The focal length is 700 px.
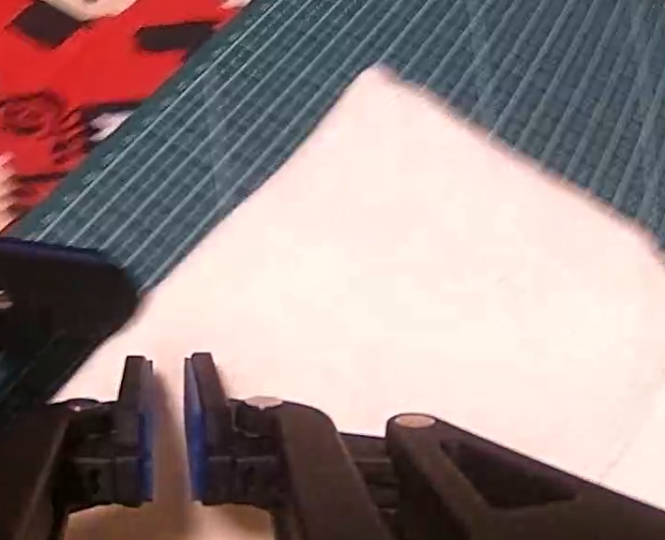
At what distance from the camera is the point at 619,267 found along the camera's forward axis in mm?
181

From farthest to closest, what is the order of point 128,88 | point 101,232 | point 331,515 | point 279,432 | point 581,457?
point 128,88 > point 101,232 > point 581,457 > point 279,432 > point 331,515

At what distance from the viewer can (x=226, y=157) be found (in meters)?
0.233

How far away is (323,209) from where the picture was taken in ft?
0.620

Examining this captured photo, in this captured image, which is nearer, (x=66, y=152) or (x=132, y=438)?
(x=132, y=438)

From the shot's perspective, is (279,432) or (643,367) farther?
(643,367)

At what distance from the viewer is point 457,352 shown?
0.567 ft

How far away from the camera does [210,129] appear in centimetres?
23.9

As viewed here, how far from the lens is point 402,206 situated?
189 millimetres

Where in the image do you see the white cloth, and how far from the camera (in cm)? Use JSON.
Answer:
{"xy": [422, 263], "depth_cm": 18.2}

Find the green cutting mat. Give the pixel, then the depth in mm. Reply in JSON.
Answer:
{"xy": [563, 38], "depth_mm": 266}

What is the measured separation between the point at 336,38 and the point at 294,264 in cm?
11.8

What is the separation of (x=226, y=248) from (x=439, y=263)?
0.186 ft

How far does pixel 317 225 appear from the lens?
187 mm

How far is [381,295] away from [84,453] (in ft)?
0.332

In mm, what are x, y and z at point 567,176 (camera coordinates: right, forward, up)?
(84, 235, 30)

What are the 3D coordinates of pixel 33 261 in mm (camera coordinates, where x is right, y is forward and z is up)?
(-70, 152, 1)

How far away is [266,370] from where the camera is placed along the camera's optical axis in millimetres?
170

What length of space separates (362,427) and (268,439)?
2.76 inches
